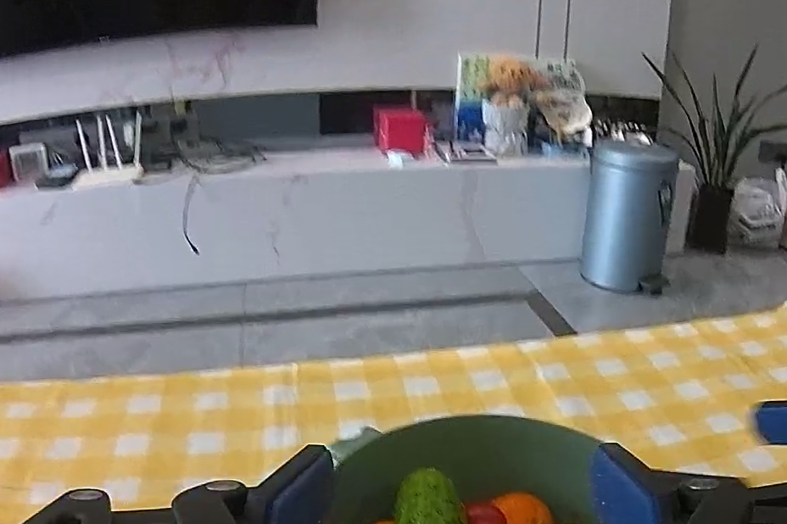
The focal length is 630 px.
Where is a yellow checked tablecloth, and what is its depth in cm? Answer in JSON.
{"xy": [36, 453], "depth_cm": 42.1}
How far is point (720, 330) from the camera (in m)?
0.677
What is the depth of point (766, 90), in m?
2.148
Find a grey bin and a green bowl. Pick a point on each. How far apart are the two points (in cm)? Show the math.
Grey bin: pixel (629, 215), depth: about 166.1 cm
Green bowl: pixel (510, 444), depth: about 38.6 cm
Difference in the image plane: about 53.8 cm
Depth difference = 166.1 - 38.6 = 127.5 cm
Total distance = sqrt(difference in the image plane^2 + depth difference^2) = sqrt(53.8^2 + 127.5^2) = 138.4 cm
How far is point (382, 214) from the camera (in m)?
1.713
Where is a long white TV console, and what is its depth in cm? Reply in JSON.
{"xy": [205, 232], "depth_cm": 158.6}
